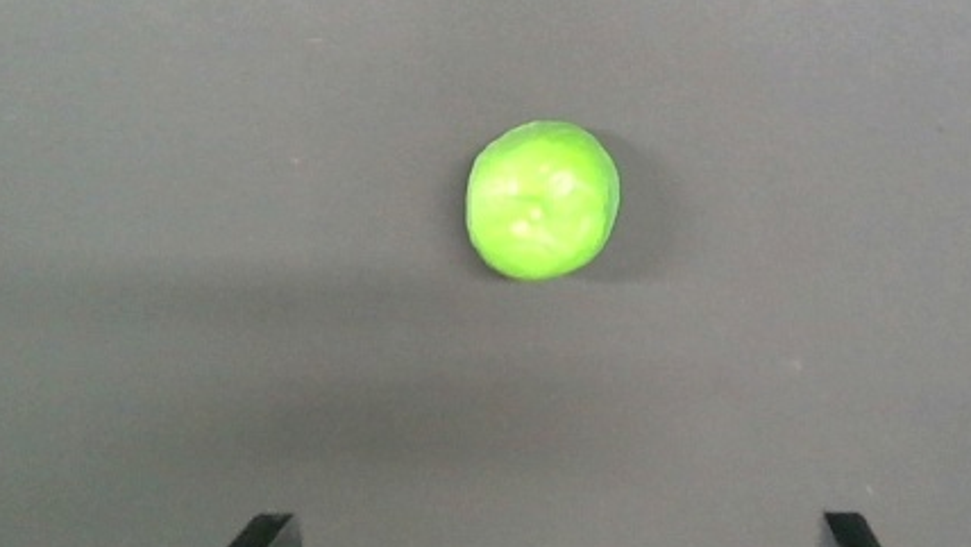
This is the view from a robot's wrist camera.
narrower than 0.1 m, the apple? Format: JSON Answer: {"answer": true}
